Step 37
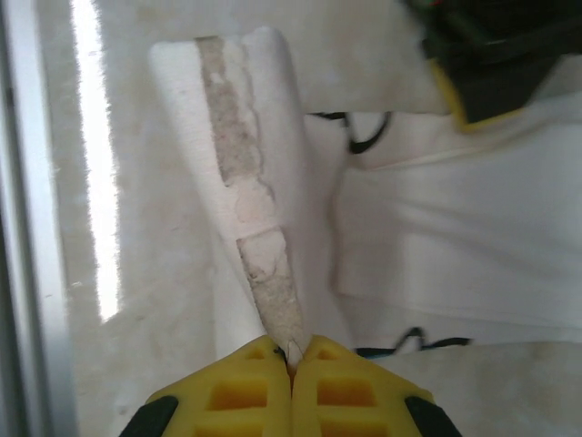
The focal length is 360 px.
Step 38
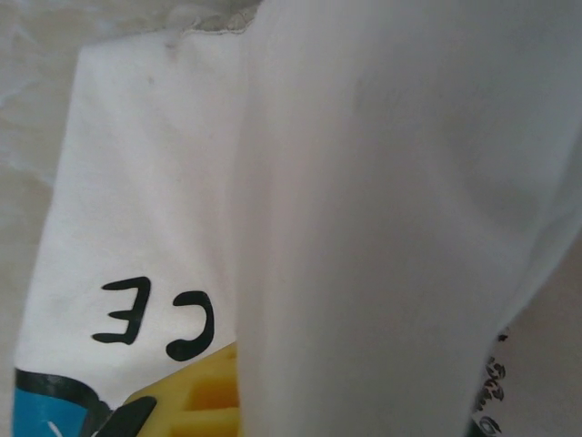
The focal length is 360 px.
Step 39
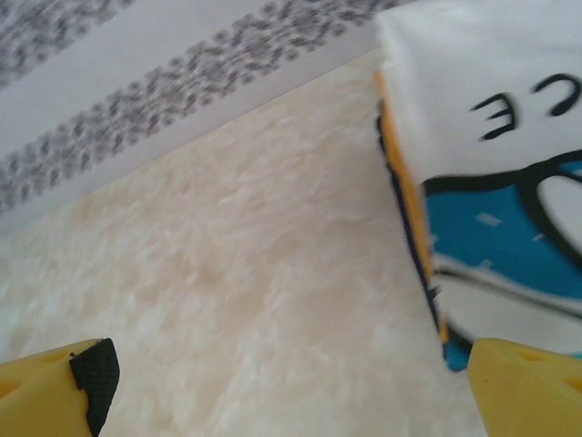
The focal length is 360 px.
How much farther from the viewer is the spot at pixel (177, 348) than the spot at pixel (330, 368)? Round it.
3 inches.

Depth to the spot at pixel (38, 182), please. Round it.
20 inches.

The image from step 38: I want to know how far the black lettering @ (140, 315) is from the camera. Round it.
10 inches.

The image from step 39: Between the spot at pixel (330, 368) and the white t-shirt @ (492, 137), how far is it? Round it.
7 inches.

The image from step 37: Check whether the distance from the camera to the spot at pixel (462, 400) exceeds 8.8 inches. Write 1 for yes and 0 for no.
1

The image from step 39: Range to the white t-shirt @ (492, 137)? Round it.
6 inches.

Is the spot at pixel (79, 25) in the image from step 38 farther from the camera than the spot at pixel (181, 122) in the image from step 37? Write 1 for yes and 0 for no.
1

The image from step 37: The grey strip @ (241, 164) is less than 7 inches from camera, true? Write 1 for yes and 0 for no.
1

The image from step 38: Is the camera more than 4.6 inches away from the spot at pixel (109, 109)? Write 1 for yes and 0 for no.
1

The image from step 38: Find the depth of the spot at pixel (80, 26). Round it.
9 inches.

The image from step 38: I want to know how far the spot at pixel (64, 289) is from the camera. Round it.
9 inches.

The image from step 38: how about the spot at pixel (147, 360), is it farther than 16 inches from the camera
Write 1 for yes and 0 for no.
0

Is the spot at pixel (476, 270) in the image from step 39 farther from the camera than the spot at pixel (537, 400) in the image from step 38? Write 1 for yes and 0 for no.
0

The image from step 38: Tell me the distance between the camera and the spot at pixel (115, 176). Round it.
10 inches.

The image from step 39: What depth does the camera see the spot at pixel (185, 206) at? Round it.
17 inches.

